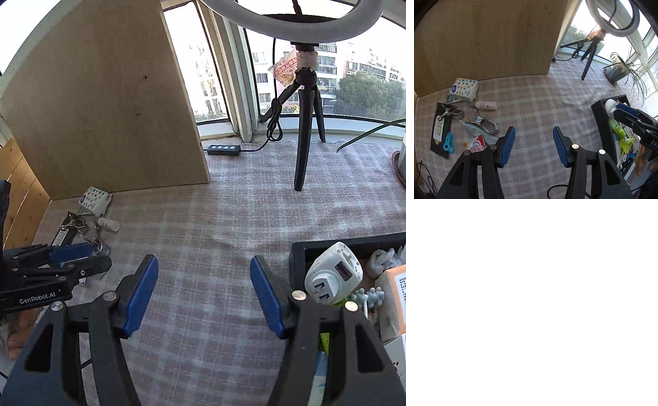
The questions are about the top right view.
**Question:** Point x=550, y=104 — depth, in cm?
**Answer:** 25.0 centimeters

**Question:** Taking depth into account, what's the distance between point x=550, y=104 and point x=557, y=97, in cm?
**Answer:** 3.6 centimeters

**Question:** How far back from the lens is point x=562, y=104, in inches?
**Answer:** 10.2 inches

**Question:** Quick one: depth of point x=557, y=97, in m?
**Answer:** 0.266 meters

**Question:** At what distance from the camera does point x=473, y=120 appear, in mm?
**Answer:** 189 millimeters

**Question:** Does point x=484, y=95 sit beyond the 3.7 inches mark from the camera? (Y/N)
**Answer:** Y

